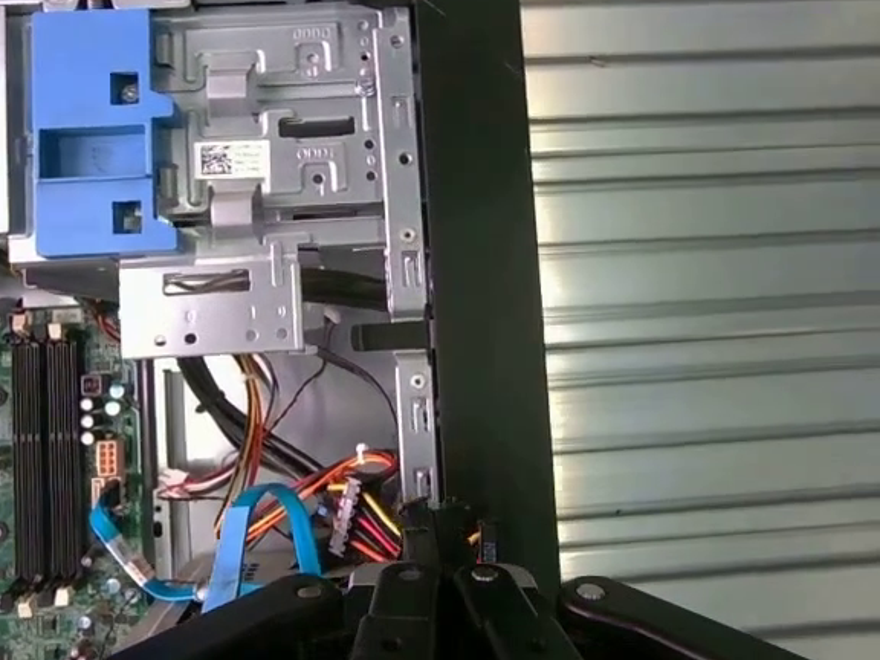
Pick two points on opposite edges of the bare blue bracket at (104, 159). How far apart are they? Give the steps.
Actual size: about 8.1 cm
Endpoints: (99, 11), (108, 254)
Size in the image = sqrt((108 - 99)^2 + (254 - 11)^2) = 243 px
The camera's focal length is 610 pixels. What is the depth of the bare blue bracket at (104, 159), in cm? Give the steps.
Depth = focal length * actual size / size in the image = 610 * 8.1 / 243 = 20.3 cm
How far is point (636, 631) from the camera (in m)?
0.098
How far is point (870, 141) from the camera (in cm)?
38.6
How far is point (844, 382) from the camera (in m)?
0.376
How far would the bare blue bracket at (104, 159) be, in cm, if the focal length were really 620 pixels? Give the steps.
Depth = focal length * actual size / size in the image = 620 * 8.1 / 243 = 20.7 cm
